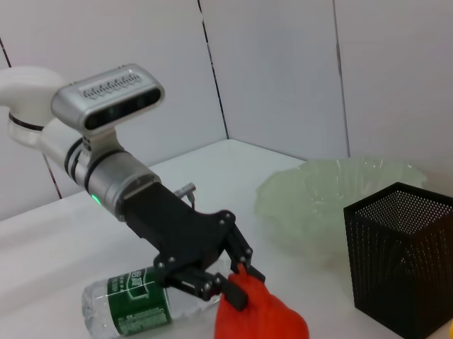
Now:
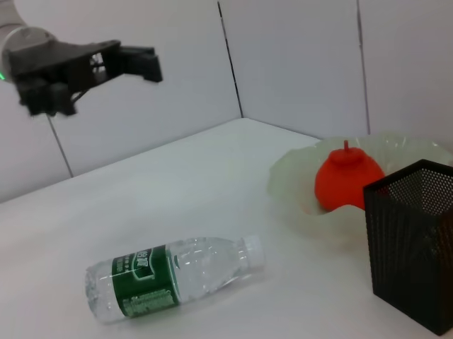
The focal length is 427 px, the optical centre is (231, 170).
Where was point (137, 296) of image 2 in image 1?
[132, 315]
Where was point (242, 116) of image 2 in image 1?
[228, 138]
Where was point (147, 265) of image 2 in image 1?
[141, 284]
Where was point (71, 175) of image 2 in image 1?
[60, 196]
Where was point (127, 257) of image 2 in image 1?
[121, 277]
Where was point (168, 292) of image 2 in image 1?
[162, 310]
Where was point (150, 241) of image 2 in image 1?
[141, 261]
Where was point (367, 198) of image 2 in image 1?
[347, 218]
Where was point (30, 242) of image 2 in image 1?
[22, 264]
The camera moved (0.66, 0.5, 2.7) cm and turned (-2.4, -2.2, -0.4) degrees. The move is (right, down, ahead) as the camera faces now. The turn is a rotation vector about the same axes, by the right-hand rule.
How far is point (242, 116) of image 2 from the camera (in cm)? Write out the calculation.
Same point in image 1: (228, 138)
Lens distortion: small
With the camera's turn undone = (228, 138) rotated by (2.4, 2.2, 0.4) degrees = (245, 120)
Disparity in y = 120 - 116 = 4 px, too small to triangulate
Estimated depth ≈ 102.2 cm
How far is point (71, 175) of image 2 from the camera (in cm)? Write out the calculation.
Same point in image 1: (60, 196)
Lens distortion: small
With the camera's turn undone = (60, 196) rotated by (2.4, 2.2, 0.4) degrees = (79, 177)
Disparity in x = 79 - 71 = 8 px, too small to triangulate
Estimated depth ≈ 88.8 cm
